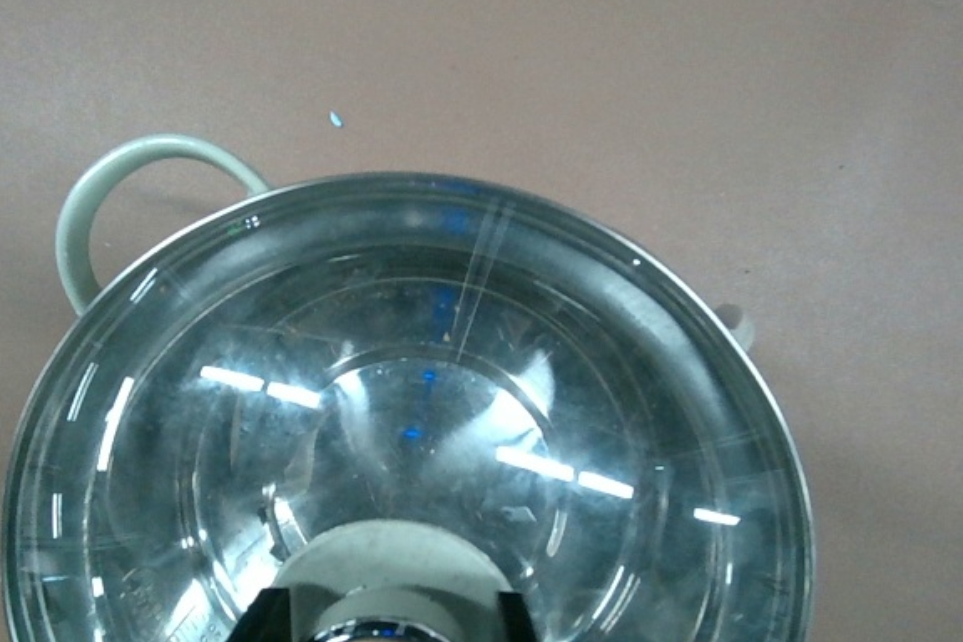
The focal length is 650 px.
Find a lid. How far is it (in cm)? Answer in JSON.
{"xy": [181, 445], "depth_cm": 22.3}
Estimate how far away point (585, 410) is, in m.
0.23
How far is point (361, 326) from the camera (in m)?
0.23
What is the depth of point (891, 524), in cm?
31.8
